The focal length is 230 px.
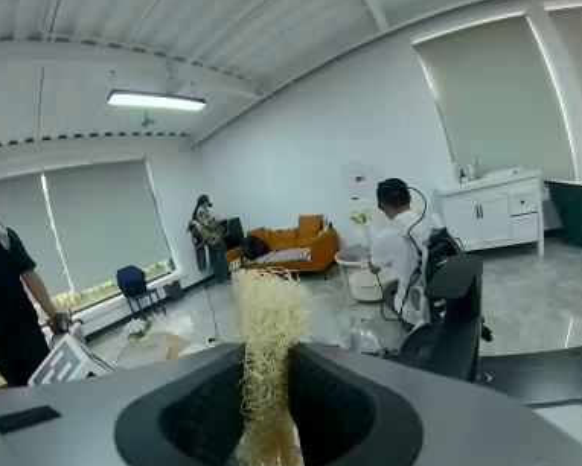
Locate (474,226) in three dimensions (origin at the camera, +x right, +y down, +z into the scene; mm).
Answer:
(1778, -67, 1929)

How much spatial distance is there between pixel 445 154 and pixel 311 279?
85.43 inches

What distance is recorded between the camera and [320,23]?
80.16 inches

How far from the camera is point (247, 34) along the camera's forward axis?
194.6 cm

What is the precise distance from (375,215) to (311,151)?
4.050 ft

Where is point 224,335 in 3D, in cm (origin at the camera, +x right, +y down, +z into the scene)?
(-64.1, 101.4, 208.8)

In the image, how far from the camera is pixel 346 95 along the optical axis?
2.656 m

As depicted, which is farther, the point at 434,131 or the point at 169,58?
the point at 434,131

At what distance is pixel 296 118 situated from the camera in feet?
10.122

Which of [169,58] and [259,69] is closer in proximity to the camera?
[169,58]

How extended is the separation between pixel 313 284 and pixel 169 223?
8.970ft

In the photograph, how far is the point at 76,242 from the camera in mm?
2580

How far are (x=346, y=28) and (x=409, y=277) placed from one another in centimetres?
286.8

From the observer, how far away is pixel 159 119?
10.104 feet

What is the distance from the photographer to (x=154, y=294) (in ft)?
10.415

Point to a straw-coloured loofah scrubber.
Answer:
(268,352)

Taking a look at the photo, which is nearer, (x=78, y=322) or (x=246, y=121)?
(x=78, y=322)

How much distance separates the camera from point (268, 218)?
376.0 centimetres
